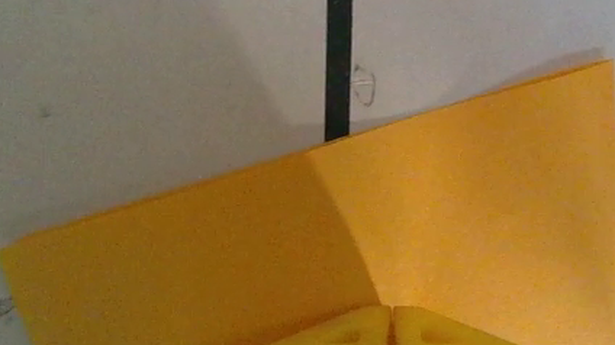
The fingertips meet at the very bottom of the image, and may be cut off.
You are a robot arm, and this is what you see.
Along the line the hand is pointing, how far ahead of the fingertips does the thin orange-yellow paper sheet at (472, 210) lie? Tell me briefly. 11 mm forward.
What lateral and vertical jog brings the TCP onto the line toward the thin orange-yellow paper sheet? Answer in a sentence. Move 14 mm right and 16 mm up.
